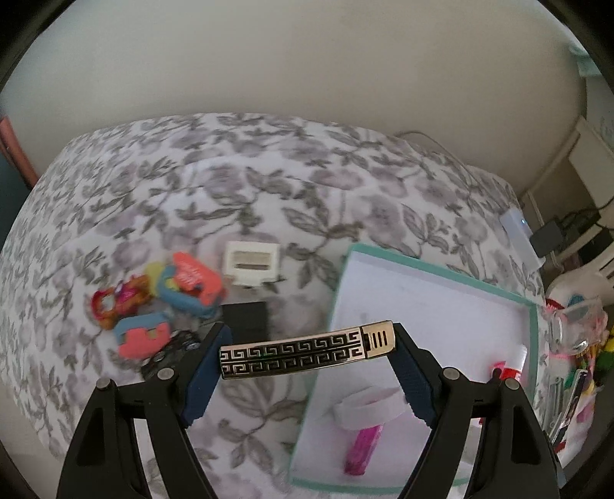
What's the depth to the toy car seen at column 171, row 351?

17.0 cm

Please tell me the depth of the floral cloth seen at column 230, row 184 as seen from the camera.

28.7 cm

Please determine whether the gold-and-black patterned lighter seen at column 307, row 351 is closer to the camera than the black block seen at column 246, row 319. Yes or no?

yes

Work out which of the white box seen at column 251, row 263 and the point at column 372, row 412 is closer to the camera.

the point at column 372, row 412

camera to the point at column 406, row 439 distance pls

16.9 cm

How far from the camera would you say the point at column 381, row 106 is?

35.1 cm

